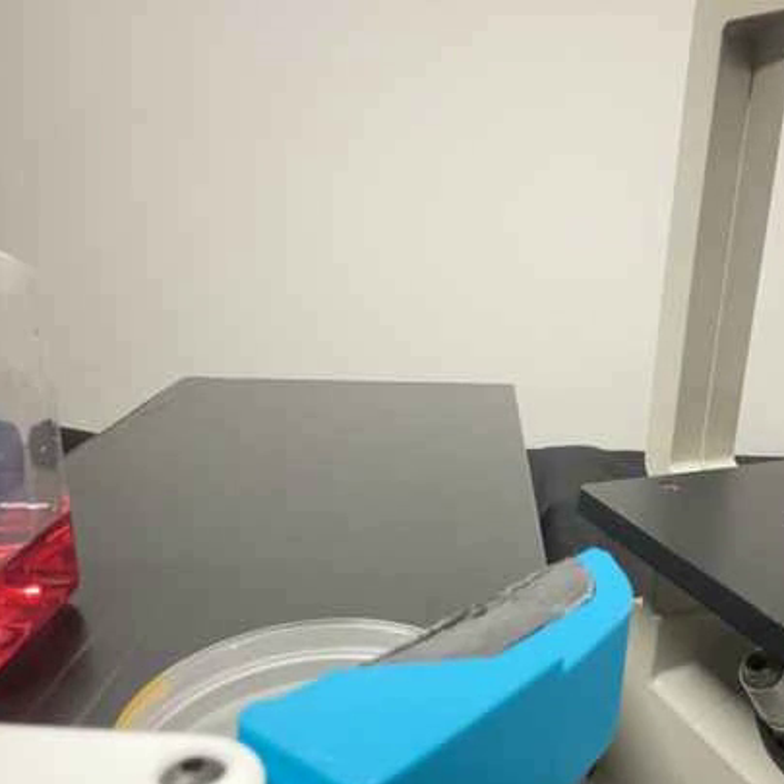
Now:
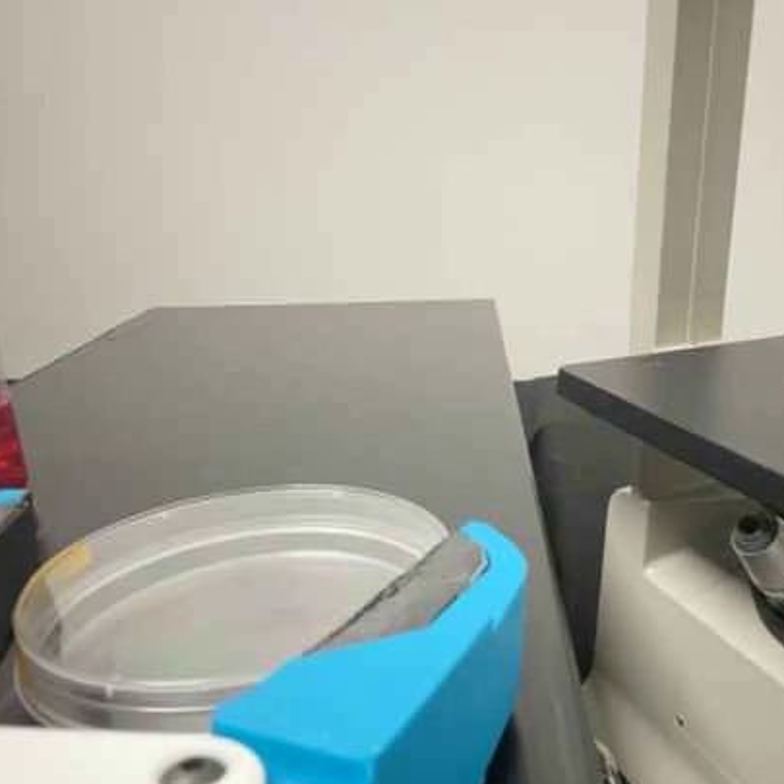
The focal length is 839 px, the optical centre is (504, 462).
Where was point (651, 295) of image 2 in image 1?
[668, 414]
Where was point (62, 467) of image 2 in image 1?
[106, 563]
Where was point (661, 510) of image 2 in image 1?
[670, 624]
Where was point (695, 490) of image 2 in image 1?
[704, 607]
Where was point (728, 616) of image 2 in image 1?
[732, 738]
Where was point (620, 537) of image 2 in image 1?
[629, 646]
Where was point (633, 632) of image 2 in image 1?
[638, 740]
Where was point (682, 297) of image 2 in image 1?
[697, 417]
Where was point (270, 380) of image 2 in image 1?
[299, 471]
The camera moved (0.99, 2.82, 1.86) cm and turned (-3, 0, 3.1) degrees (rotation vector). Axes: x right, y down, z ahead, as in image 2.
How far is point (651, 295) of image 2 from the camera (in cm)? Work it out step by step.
In image 1: (668, 414)
Lens distortion: small
Corrected for the turn = (668, 414) rotated by (3, 0, -3.1) degrees = (665, 361)
Parallax in y = 361 - 295 = 66 px
Pixels from centre = 361 - 462 = -101 px
Depth = (focal length · move down - pixels from centre · move ahead) / parallax = (839 · 2.82 - (-101) · 1.86) / 66 = (2365.98 - (-187.86)) / 66 = 2553.84 / 66 = 38.7 cm
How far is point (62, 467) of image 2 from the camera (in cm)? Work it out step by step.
In image 1: (106, 563)
Lens distortion: small
Corrected for the turn = (106, 563) rotated by (3, 0, -3.1) degrees = (113, 540)
Parallax in y = 540 - 467 = 73 px
Pixels from centre = 540 - 462 = 78 px
Depth = (focal length · move down - pixels from centre · move ahead) / parallax = (839 · 2.82 - 78 · 1.86) / 73 = (2365.98 - 145.08) / 73 = 2220.9 / 73 = 30.4 cm
